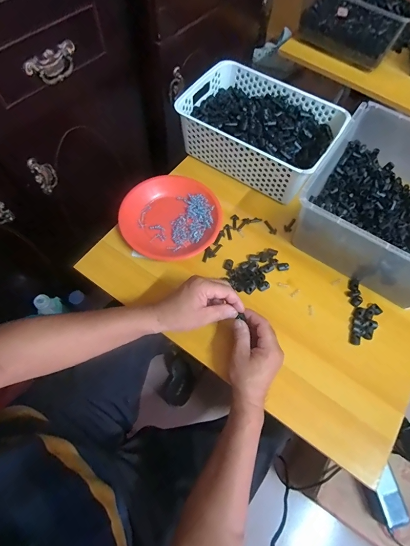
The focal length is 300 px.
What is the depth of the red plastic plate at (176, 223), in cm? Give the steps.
Edge pixels: (117, 218), (222, 218)
Real size ≈ 20.5 cm
Size in pixels = 222 − 117 = 105 px
Distance = focal length × real size ÷ size in pixels = 300 × 20.5 ÷ 105 = 58.6 cm
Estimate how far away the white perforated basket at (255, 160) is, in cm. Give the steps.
Edge pixels: (185, 90), (322, 161)
Real size ≈ 32.7 cm
Size in pixels = √((322 − 185)² + (161 − 90)²) = 154 px
Distance = focal length × real size ÷ size in pixels = 300 × 32.7 ÷ 154 = 63.7 cm
